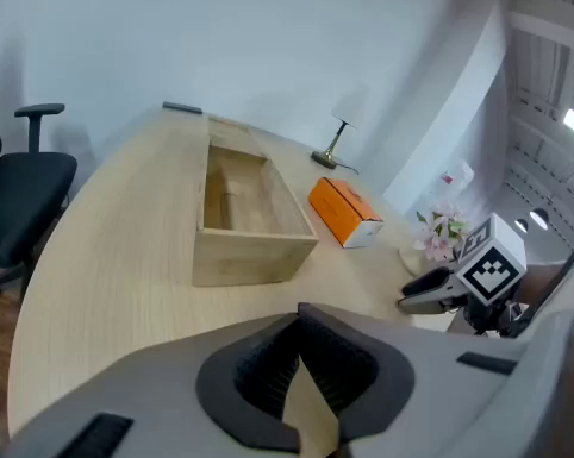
**Question:** Which is the more faraway one, the long open wooden container at (253, 252) or the spot at (369, 275)? Answer in a sentence.
**Answer:** The spot at (369, 275) is further away.

**Question:** Please tell me the depth of the spot at (309, 149) as seen from the camera. [centimetres] Tell me briefly.
**Answer:** About 89.2 cm from the camera.

**Question:** The orange tissue box at (344, 212) — depth, in centimetres? Tell me briefly.
**Answer:** Depth: 33.1 cm.

**Question:** Is the spot at (157, 300) nearer the camera than the spot at (280, 221) is?
**Answer:** yes

**Question:** Depth estimate for the spot at (428, 183), please. [centimetres] Tell me briefly.
**Answer:** 128.1 cm.

